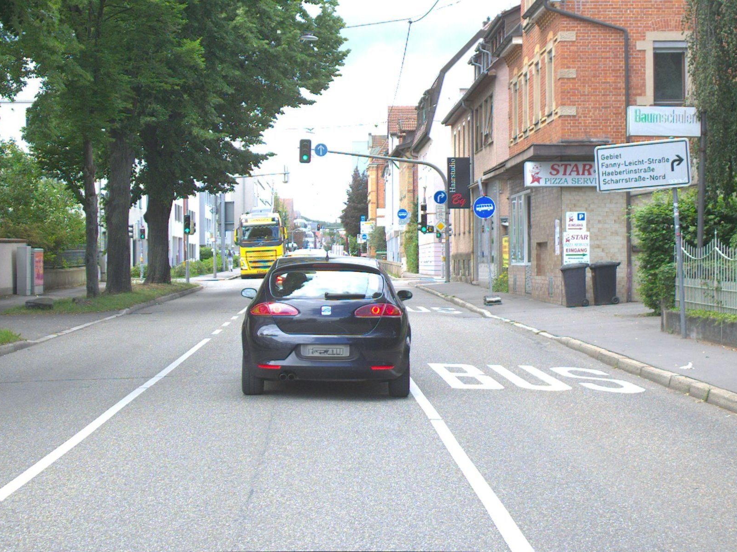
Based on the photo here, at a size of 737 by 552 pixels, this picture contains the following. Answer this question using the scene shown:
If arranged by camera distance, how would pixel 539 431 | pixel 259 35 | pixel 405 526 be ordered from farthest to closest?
pixel 259 35, pixel 539 431, pixel 405 526

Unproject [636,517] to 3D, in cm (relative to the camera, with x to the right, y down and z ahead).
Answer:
(157, 140, 925)

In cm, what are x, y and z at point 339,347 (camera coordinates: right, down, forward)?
(-28, 68, 1520)

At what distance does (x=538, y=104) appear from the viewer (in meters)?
46.7

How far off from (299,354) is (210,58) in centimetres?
2513

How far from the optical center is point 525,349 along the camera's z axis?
24.3 metres

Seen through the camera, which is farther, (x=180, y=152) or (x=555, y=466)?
(x=180, y=152)

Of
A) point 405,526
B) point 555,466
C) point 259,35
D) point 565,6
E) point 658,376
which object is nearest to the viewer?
point 405,526

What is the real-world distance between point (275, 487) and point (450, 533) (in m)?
1.69

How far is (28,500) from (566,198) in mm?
32100

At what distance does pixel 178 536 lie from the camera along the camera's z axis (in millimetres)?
8371

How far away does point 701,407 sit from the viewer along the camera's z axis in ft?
52.0

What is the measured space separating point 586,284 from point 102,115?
512 inches

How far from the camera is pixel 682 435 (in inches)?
526

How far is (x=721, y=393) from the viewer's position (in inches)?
652

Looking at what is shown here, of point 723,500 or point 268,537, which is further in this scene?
point 723,500

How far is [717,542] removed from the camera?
8492mm

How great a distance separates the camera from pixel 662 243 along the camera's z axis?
32.6m

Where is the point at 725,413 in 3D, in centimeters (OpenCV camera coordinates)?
(344, 132, 1531)

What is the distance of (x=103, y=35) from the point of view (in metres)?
42.4

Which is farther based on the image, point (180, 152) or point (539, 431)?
point (180, 152)

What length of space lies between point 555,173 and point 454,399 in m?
23.9

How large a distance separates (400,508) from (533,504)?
2.71 ft
